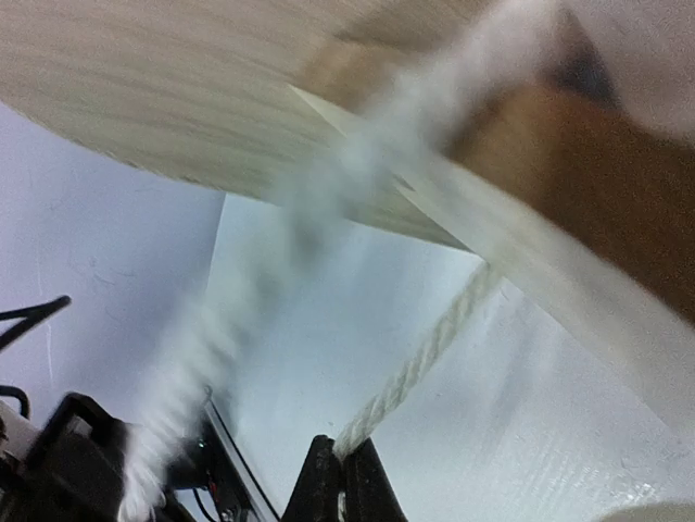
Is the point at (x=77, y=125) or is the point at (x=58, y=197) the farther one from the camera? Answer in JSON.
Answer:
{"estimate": "point at (x=58, y=197)"}
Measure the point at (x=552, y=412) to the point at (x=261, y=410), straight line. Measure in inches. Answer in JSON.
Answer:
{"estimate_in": 10.5}
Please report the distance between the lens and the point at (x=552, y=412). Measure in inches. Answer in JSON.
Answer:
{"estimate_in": 4.9}
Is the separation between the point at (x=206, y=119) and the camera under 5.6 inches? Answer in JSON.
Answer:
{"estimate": true}
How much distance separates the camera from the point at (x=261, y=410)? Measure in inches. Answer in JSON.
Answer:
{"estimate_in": 12.8}
